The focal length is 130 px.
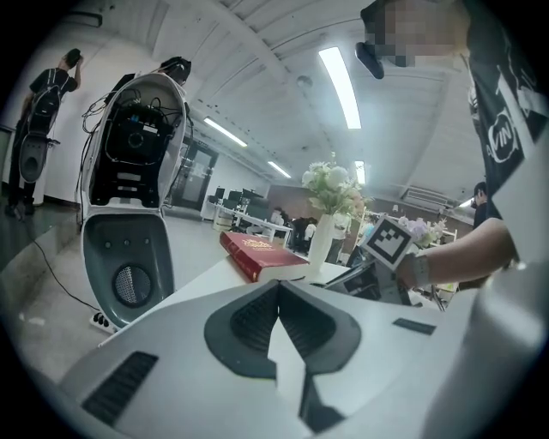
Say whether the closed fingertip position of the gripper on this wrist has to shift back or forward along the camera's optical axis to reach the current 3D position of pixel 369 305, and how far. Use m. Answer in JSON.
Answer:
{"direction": "back", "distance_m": 0.050}

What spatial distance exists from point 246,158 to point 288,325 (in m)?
5.247

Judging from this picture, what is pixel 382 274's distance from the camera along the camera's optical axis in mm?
165

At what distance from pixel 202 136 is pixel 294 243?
4.576m

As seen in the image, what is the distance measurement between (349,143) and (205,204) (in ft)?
15.788

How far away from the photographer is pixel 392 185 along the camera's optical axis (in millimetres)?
3230

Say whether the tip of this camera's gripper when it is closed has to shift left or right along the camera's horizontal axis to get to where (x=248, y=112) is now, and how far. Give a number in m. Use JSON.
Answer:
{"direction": "left", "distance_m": 0.618}

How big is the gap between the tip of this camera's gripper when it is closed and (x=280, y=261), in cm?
21.5

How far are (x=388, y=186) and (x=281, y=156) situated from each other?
366.5 cm

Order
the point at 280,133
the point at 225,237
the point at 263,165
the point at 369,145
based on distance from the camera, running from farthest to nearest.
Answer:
the point at 263,165 → the point at 280,133 → the point at 369,145 → the point at 225,237

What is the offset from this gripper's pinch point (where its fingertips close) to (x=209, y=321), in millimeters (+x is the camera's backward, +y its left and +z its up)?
(57, 43, 0)

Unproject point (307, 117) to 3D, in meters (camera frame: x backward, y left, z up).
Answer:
(-2.101, -0.598, 1.959)

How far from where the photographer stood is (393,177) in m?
2.801

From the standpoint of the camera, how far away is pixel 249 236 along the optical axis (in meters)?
0.505

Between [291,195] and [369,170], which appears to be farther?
[291,195]

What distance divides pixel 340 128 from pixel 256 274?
292.3cm

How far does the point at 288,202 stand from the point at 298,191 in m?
0.602

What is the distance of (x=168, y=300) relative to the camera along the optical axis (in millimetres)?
134

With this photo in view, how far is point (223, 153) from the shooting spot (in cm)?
441.8

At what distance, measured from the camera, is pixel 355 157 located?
2.799m

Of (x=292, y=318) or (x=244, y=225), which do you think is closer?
(x=292, y=318)

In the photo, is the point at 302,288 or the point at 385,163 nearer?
the point at 302,288

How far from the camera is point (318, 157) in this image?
135.81 inches

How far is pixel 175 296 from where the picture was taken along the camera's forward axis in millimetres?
148

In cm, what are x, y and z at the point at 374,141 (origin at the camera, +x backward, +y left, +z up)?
(-202.1, -197.4, 156.0)

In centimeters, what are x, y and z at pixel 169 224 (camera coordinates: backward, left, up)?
(-269.9, 267.0, -13.1)

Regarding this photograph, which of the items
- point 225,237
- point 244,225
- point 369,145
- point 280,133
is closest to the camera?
point 225,237
